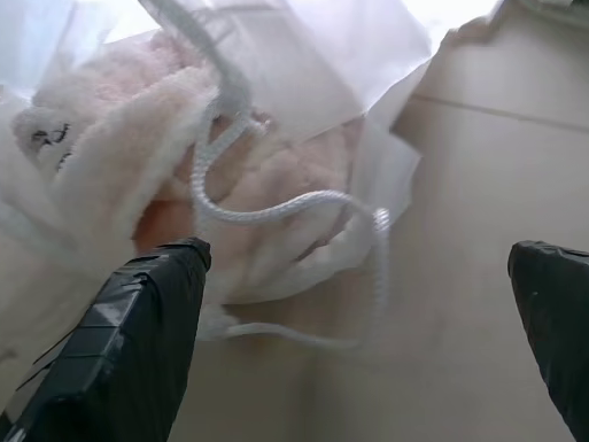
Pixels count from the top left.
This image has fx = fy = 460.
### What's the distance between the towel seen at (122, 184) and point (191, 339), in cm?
Looks like 6.5 cm.

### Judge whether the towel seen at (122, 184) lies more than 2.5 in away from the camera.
Yep

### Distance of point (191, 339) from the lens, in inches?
I'd estimate 3.5 in.

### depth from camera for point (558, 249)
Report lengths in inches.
3.3 in, roughly.

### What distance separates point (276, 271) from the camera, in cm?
The depth is 14.1 cm.

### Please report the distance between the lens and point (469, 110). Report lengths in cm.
About 21.7 cm from the camera.

